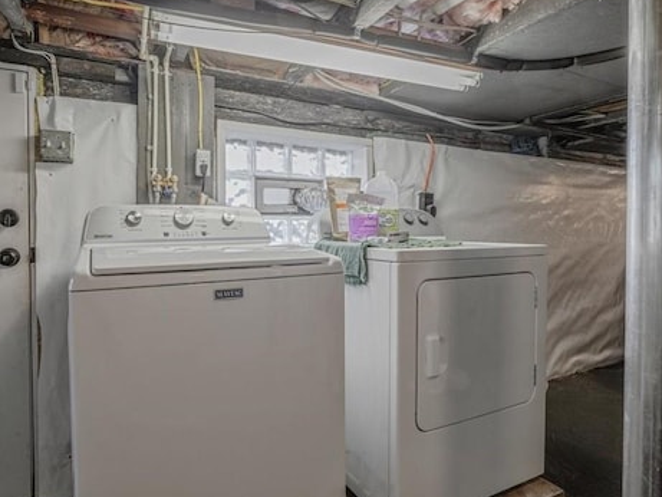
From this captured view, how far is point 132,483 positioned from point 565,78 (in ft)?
9.19

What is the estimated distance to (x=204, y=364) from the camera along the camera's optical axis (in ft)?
3.67

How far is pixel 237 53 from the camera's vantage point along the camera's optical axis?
186cm

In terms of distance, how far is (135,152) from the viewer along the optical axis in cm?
194

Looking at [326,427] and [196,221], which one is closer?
[326,427]

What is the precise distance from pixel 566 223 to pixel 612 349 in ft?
4.48

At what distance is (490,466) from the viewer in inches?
70.3

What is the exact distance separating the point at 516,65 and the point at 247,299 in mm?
1909

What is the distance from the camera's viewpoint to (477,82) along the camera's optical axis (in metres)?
2.23

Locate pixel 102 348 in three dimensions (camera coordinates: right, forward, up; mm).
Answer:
(-588, 996, -255)

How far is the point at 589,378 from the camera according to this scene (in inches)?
147

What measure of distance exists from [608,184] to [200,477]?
4.36 metres

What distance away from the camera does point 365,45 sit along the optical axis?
181 cm

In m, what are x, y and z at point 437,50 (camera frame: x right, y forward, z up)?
(0.50, 1.96, 0.95)

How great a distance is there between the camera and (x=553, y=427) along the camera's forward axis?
289 cm

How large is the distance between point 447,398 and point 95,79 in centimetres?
217

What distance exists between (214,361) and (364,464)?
0.93 metres

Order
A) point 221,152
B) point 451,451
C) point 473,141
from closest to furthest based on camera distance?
1. point 451,451
2. point 221,152
3. point 473,141

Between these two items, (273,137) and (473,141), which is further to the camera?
(473,141)

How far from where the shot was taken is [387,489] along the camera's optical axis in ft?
5.21

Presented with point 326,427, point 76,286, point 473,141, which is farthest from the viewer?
point 473,141

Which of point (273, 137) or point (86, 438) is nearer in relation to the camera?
point (86, 438)

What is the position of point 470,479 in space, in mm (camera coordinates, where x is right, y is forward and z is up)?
(559, 1724, -937)
